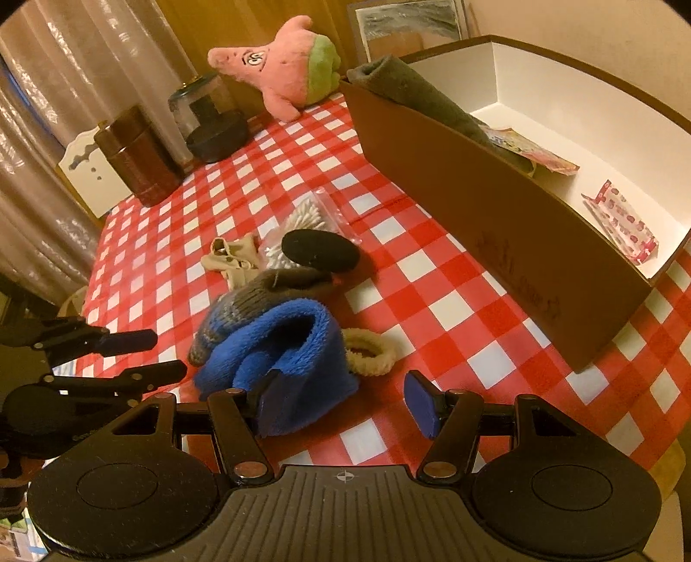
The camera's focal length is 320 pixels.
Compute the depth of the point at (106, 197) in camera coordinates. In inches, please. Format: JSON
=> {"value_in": 44.5}
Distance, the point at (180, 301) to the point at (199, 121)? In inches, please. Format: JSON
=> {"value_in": 14.0}
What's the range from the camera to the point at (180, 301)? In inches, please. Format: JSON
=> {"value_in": 14.0}
